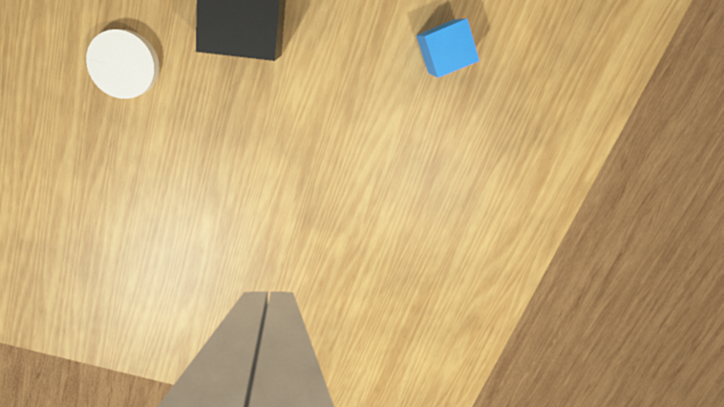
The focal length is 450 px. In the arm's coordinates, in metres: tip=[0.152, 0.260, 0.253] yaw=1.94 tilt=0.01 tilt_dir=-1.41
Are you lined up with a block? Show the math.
Block: at (240, 12)
Going straight down, the gripper lands at: (307, 100)
Error right in the picture ≈ -0.045 m
Error up in the picture ≈ 0.067 m
Picture right, in the arm's axes = (cos(yaw), sin(yaw)) = (cos(1.94), sin(1.94)) = (-0.361, 0.933)
Picture up, in the arm's axes = (-sin(yaw), cos(yaw)) = (-0.933, -0.361)
Move = error right × picture right + error up × picture up = -0.045 × (-0.361, 0.933) + 0.067 × (-0.933, -0.361) = (-0.046, -0.066) m
Target = tip + move = (0.152, 0.260) + (-0.046, -0.066) = (0.106, 0.194) m
Length of the move = √((-0.046)² + (-0.066)²) = 0.080 m
Lined up (within 0.02 m)? 0.080 ≥ 0.02, so no
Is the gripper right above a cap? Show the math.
Cap: at (122, 63)
Going straight down, the gripper lands at: (307, 100)
Error right in the picture ≈ -0.148 m
Error up in the picture ≈ 0.028 m
Picture right, in the arm's axes = (cos(yaw), sin(yaw)) = (cos(1.94), sin(1.94)) = (-0.361, 0.933)
Picture up, in the arm's axes = (-sin(yaw), cos(yaw)) = (-0.933, -0.361)
Move = error right × picture right + error up × picture up = -0.148 × (-0.361, 0.933) + 0.028 × (-0.933, -0.361) = (0.027, -0.148) m
Target = tip + move = (0.152, 0.260) + (0.027, -0.148) = (0.179, 0.112) m
Length of the move = √(0.027² + (-0.148)²) = 0.150 m
Lined up (within 0.02 m)? 0.150 ≥ 0.02, so no
